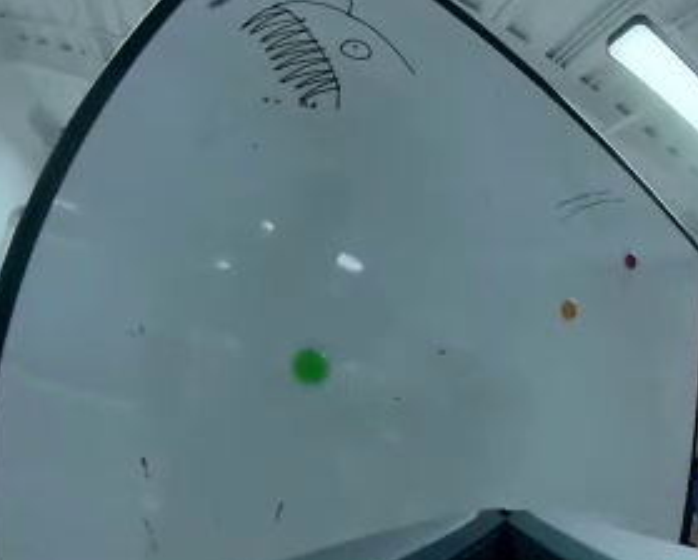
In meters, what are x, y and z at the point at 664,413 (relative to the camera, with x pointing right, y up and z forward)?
(0.619, -0.270, 0.547)

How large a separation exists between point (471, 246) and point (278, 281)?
22.1 centimetres

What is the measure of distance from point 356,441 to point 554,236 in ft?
1.272

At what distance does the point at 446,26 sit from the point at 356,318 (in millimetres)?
415

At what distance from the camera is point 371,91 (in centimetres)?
41.7

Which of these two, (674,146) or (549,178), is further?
(674,146)

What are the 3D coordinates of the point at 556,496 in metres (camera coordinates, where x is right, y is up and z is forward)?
(0.268, -0.306, 0.415)

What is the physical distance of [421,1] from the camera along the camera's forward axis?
46.6 centimetres

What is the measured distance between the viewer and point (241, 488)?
1.015 feet

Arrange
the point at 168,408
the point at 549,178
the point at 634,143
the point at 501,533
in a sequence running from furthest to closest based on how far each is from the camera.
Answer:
the point at 634,143
the point at 549,178
the point at 168,408
the point at 501,533

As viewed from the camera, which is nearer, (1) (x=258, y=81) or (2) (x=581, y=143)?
(1) (x=258, y=81)

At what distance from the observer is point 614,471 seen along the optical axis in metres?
0.467

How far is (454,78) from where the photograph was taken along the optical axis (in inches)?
18.28

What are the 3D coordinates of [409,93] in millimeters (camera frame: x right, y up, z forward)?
(58, 221, 435)

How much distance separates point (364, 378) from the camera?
36.3 cm

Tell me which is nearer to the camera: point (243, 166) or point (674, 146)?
point (243, 166)

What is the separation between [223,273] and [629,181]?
2.338ft

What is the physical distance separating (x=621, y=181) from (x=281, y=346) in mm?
661

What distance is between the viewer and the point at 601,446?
18.17 inches

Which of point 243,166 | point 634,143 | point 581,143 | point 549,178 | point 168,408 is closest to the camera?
point 168,408

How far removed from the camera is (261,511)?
31.0 centimetres

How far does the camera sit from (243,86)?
36.9cm

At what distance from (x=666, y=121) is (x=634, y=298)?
188.0 cm
